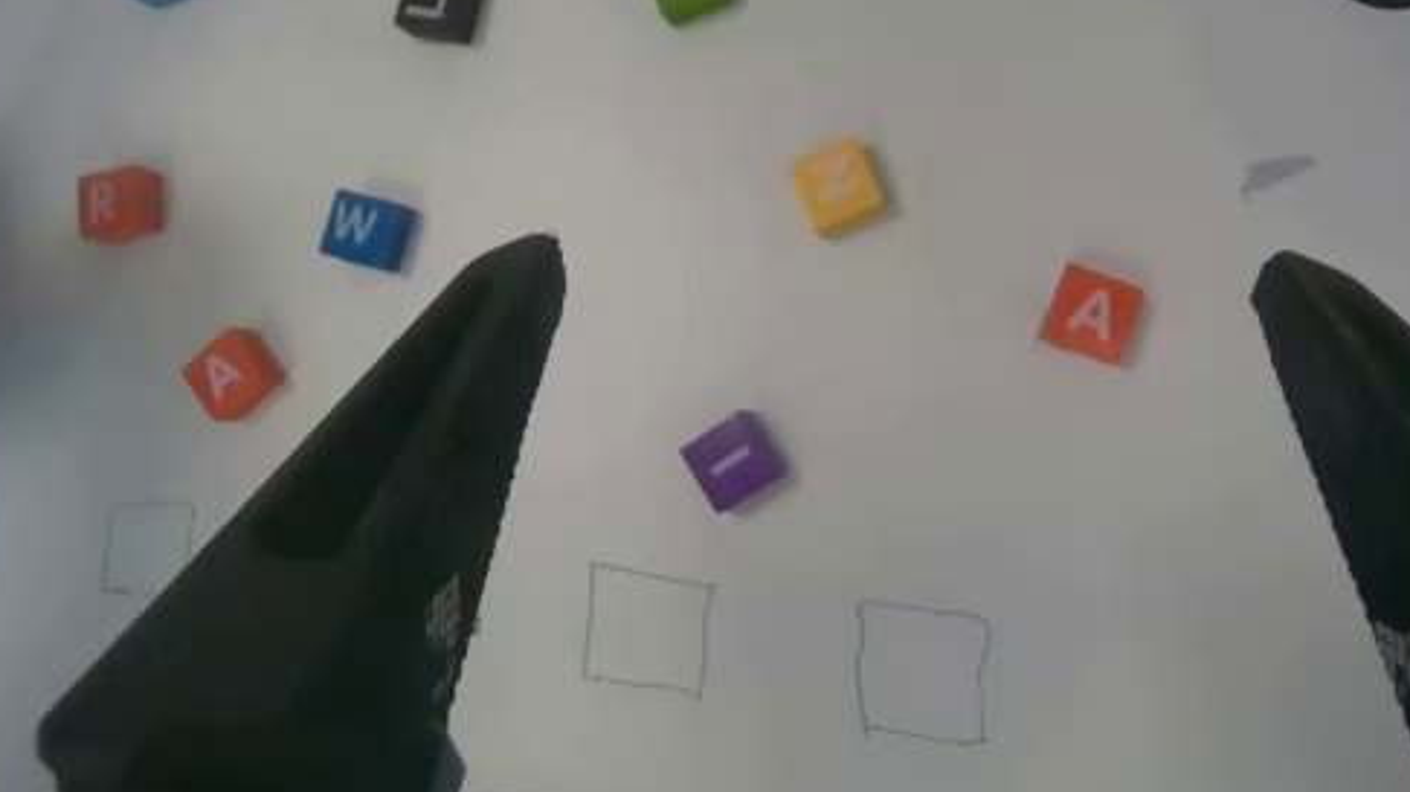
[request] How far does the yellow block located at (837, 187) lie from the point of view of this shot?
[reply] 36.9 cm
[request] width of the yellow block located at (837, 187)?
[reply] 3.1 cm
